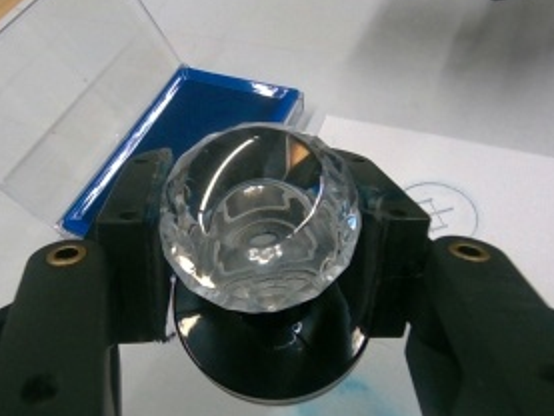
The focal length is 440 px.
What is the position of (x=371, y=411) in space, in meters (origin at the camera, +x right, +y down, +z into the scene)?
(0.037, 0.081, 0.177)

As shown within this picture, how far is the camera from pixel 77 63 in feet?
0.755

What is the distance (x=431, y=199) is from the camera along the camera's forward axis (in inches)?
9.10

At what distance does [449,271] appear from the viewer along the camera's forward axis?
3.04 inches

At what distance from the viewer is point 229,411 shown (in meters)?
0.179

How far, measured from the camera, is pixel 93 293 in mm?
66

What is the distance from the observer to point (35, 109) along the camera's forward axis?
214mm

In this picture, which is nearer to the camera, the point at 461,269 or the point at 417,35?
the point at 461,269

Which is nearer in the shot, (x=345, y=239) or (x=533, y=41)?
(x=345, y=239)

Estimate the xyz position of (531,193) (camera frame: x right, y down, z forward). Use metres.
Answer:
(0.124, -0.007, 0.229)

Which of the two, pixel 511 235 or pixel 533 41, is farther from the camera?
pixel 533 41

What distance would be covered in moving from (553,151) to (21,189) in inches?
11.84

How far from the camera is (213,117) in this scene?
25.7cm

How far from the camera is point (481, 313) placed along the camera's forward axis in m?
0.068

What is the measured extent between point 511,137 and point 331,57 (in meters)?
0.121

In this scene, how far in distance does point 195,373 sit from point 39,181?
0.530 ft

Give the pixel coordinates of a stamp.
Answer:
[261,219]

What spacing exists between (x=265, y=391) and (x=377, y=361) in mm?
106
